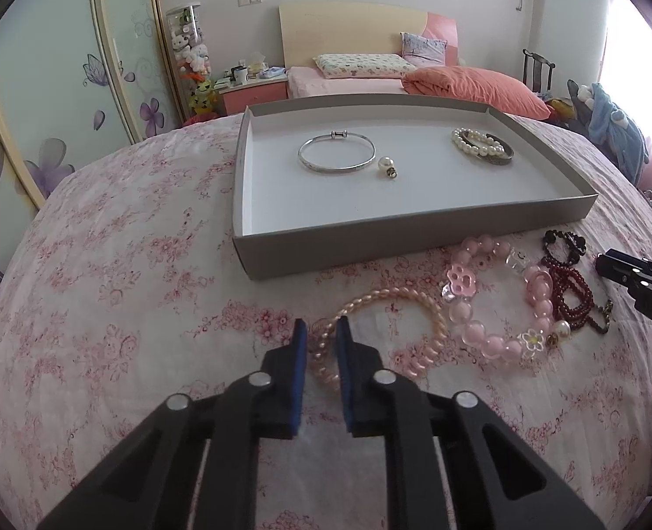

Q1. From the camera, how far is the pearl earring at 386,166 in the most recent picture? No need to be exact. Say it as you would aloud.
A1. two hundred nine millimetres

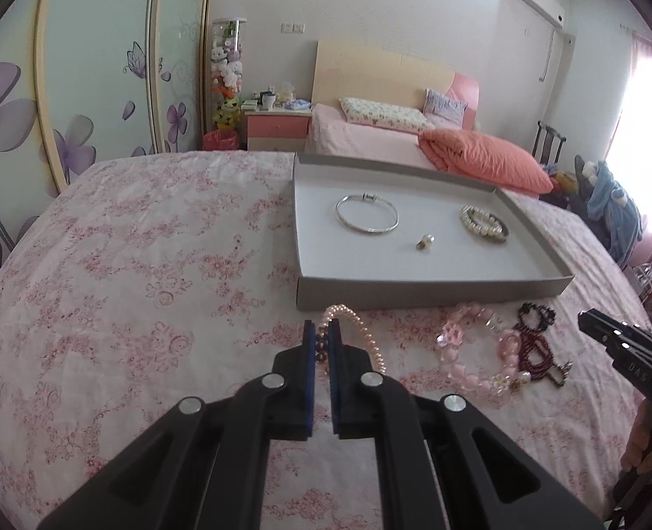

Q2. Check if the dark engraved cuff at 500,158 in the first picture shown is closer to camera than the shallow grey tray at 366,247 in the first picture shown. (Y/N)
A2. N

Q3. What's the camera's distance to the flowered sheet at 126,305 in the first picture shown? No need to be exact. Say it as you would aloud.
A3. one hundred thirty-eight millimetres

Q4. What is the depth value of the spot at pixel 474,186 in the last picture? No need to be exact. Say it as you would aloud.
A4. three hundred sixty-one millimetres

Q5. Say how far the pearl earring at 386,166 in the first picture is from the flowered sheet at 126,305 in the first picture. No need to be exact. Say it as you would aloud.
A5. two hundred twenty-one millimetres

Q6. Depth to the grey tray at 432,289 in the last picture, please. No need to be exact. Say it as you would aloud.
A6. one hundred eighty-five millimetres

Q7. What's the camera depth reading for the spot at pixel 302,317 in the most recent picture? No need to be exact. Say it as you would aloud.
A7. one hundred eighty-seven millimetres

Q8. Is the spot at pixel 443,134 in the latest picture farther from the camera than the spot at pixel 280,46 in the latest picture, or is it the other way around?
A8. the spot at pixel 280,46 in the latest picture

